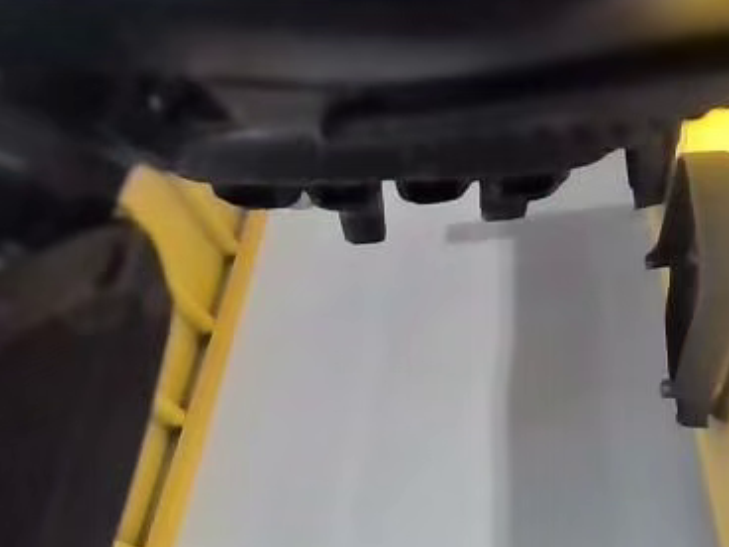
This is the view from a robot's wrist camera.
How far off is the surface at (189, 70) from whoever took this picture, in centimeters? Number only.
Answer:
5.4
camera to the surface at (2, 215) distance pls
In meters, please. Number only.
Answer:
0.056
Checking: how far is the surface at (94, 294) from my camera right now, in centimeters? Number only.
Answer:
5.8
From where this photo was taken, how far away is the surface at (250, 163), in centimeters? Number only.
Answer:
7.2
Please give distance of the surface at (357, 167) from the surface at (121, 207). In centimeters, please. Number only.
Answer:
2.8
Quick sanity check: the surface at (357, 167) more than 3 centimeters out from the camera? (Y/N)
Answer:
Y
